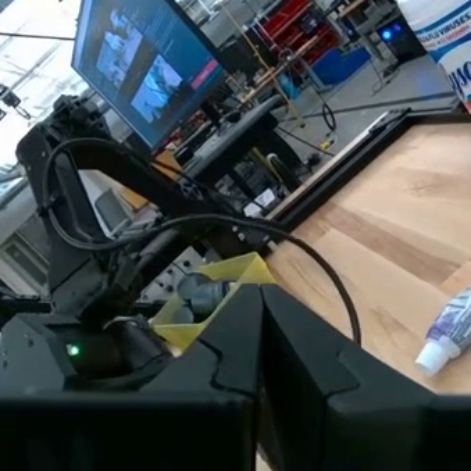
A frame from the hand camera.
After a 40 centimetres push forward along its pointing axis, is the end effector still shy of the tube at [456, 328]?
No.
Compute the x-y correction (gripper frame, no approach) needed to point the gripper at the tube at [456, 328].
The gripper should go 16.1 centimetres to the right and 12.6 centimetres down.
